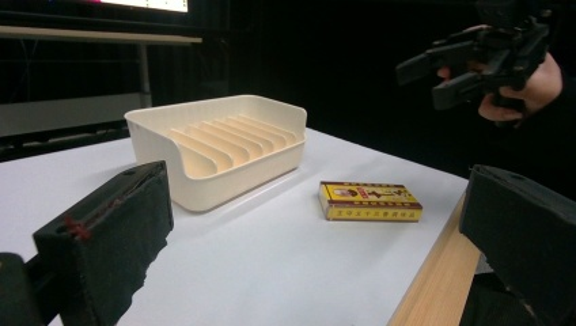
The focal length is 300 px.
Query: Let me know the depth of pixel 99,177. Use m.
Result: 0.396 meters
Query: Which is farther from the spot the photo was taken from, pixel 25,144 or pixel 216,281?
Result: Pixel 25,144
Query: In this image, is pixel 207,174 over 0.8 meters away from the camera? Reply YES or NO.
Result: NO
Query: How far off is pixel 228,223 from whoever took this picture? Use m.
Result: 0.334 meters
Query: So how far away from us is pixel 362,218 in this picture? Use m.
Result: 0.364 meters
